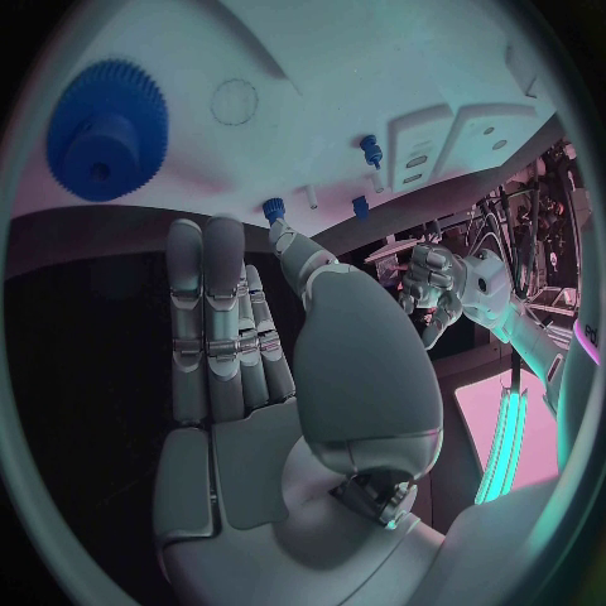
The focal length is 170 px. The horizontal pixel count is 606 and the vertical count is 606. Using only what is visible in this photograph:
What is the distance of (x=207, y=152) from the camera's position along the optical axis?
77mm

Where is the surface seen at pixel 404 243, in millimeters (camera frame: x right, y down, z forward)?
(968, -438, 1341)

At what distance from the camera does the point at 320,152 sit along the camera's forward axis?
110 millimetres

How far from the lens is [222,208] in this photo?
5.45 inches

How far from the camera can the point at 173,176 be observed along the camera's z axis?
0.260ft

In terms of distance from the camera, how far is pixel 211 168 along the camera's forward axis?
0.09 meters

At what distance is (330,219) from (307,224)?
38 mm

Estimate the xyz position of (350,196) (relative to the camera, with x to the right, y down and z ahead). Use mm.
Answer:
(67, -109, 197)

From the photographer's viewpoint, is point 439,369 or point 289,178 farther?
point 439,369

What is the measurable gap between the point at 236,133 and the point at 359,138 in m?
0.09

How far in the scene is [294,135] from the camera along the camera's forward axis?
8.9 cm

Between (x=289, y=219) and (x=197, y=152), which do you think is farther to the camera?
(x=289, y=219)

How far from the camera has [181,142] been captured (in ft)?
0.20

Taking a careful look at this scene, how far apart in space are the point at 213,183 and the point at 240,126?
46 millimetres

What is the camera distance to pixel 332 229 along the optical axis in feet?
1.05

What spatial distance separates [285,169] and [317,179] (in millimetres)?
39

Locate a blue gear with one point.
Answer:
[107,130]

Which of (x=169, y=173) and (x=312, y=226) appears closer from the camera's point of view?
(x=169, y=173)
